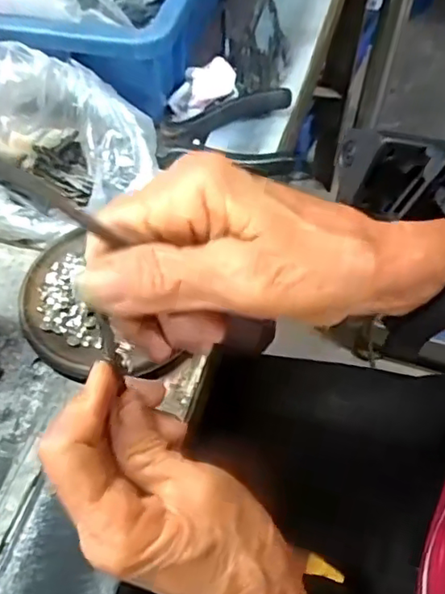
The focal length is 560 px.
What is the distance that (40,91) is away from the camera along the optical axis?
1.262 feet

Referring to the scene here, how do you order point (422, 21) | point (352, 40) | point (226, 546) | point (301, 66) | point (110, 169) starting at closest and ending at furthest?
point (226, 546) → point (110, 169) → point (301, 66) → point (352, 40) → point (422, 21)

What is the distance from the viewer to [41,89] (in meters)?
0.384

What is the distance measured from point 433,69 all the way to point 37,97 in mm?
1368

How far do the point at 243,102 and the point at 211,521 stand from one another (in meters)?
0.324

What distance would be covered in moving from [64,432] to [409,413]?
30.7 cm

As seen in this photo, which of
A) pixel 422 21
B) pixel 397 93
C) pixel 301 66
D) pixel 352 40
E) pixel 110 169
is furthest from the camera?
pixel 422 21

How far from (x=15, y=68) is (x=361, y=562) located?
0.410m

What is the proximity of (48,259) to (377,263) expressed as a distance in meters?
0.225

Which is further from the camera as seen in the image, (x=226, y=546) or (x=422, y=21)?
(x=422, y=21)

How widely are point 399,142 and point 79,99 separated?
234 millimetres

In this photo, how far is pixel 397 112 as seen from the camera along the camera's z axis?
1.469 m

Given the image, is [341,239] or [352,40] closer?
[341,239]

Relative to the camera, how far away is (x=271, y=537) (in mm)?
195

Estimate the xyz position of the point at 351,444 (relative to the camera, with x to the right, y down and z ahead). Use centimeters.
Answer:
(9.7, 11.3, 41.7)

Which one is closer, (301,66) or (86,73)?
(86,73)

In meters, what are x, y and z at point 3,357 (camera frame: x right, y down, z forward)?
(-0.132, 0.037, 0.328)

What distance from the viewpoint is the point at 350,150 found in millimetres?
272

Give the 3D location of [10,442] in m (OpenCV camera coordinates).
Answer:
(-0.118, 0.081, 0.295)

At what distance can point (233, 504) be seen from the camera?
192 millimetres

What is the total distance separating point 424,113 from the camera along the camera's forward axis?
1.490m

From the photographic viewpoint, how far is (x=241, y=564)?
0.606ft

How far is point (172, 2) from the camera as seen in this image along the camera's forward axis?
41.9 cm
